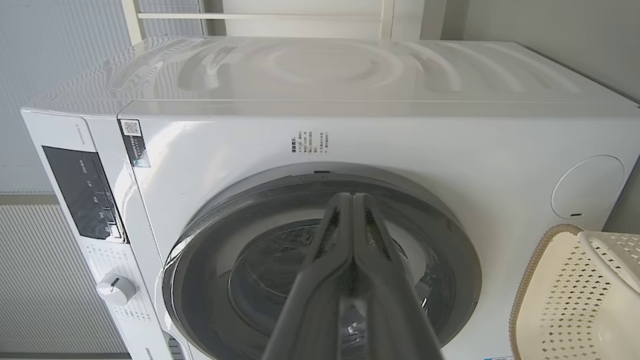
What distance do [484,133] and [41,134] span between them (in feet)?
1.744

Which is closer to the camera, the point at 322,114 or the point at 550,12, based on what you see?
the point at 322,114

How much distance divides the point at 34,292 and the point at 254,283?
174.9cm

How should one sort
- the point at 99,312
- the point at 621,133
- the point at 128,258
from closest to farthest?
1. the point at 621,133
2. the point at 128,258
3. the point at 99,312

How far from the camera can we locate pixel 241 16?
114.1 centimetres

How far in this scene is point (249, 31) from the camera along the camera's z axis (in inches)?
46.34

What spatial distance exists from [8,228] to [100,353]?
0.871 metres

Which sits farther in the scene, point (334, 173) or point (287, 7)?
point (287, 7)

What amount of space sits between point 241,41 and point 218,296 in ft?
1.567

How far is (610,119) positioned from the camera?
41.8 cm

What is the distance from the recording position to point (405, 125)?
1.412 feet

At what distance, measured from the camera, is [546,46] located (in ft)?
2.139

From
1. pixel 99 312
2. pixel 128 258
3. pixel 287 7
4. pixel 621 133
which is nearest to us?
pixel 621 133

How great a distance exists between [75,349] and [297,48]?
2178 millimetres

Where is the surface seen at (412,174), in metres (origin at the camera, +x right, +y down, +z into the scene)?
(0.122, -0.007, 0.470)

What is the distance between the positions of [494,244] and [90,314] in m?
2.016

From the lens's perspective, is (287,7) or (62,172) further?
(287,7)

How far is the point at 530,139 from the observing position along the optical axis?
0.435m

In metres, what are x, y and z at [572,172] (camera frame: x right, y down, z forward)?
(0.338, -0.009, 0.462)

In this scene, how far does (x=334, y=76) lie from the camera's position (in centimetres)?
53.9

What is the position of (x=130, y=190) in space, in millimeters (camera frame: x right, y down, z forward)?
(-244, 13, 484)

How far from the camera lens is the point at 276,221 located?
482 mm

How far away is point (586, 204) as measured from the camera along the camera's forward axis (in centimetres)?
49.1
